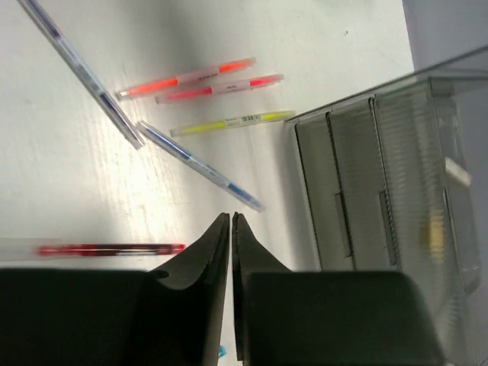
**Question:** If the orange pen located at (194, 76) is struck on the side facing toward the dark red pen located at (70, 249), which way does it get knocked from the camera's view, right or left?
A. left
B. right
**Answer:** B.

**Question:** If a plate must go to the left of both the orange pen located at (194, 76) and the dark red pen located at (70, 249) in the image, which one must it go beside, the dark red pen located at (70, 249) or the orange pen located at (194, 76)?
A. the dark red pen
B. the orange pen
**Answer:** A.

